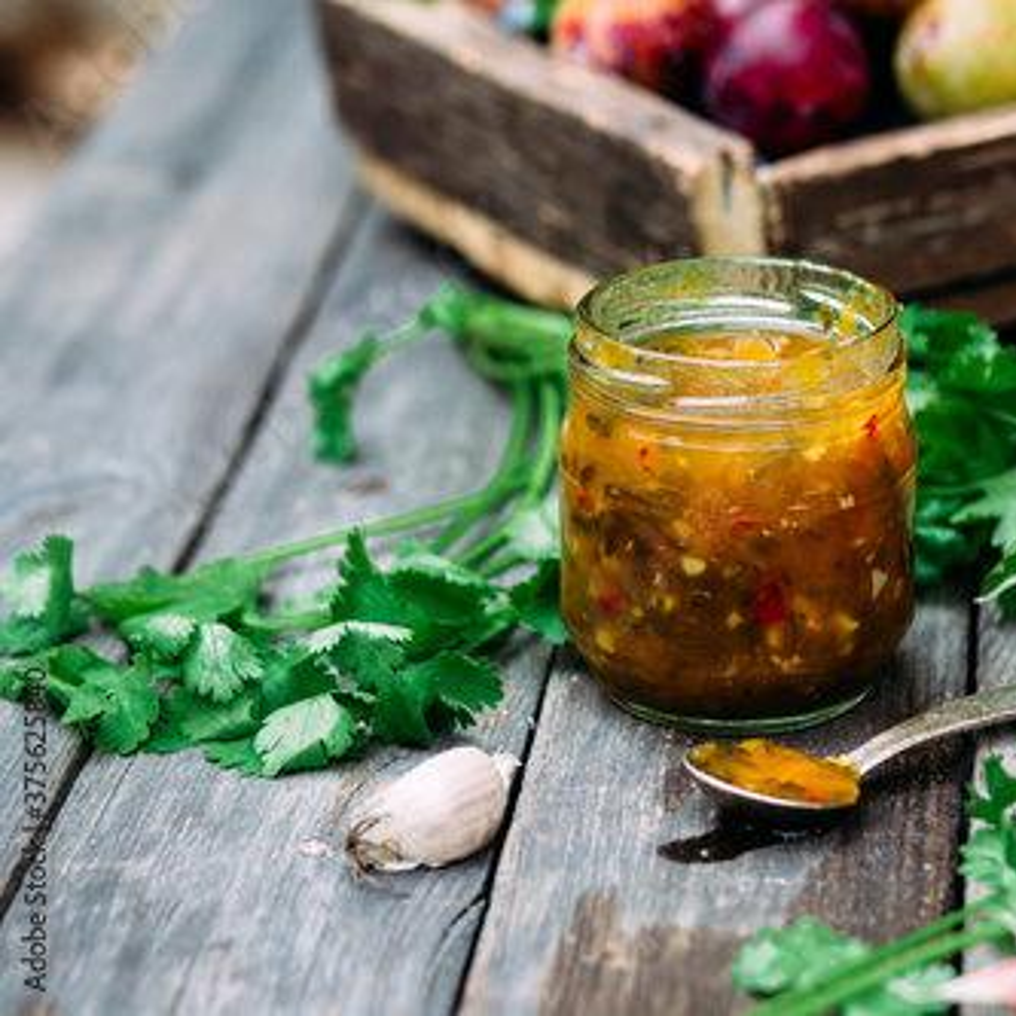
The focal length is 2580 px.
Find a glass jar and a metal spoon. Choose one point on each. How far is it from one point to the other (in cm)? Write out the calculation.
Glass jar: at (736, 492), depth ≈ 50.0 cm
Metal spoon: at (953, 724), depth ≈ 51.4 cm
Difference across the image ≈ 6.3 cm
Depth difference = 51.4 - 50.0 = 1.4 cm
Total distance = √(difference across the image² + depth difference²) = √(6.3² + 1.4²) = 6.5 cm
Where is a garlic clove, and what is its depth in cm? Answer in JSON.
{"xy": [431, 813], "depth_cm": 48.5}
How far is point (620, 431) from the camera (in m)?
0.51
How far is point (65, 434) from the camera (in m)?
0.68
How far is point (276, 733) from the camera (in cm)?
51.6
